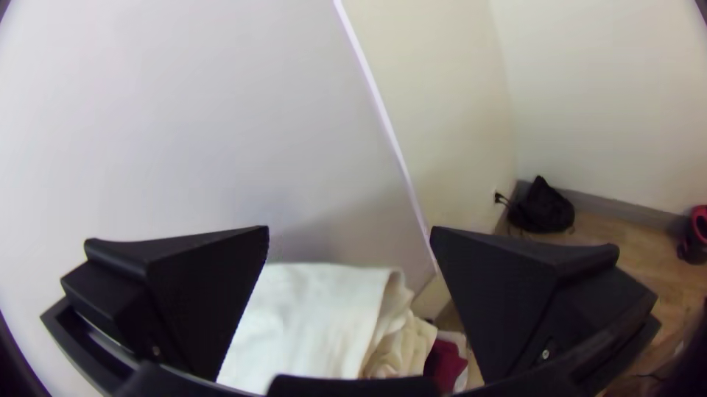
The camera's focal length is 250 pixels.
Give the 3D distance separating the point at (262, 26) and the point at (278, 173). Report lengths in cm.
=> 26.2 centimetres
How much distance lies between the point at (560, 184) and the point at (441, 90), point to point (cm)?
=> 115.4 centimetres
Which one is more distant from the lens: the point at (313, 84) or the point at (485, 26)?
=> The point at (485, 26)
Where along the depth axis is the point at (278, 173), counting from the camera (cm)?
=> 43.6 centimetres
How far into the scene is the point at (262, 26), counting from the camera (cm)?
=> 36.4 centimetres
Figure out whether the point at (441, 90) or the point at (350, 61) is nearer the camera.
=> The point at (350, 61)
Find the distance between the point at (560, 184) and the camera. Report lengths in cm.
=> 115.8 centimetres
